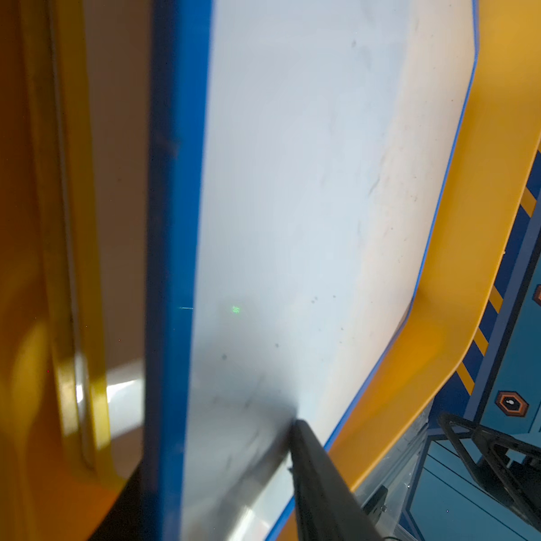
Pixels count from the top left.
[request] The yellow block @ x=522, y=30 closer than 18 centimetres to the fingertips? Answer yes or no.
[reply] no
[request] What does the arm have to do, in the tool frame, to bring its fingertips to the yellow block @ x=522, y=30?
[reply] right 17.8 centimetres, up 12.5 centimetres, forward 16.5 centimetres
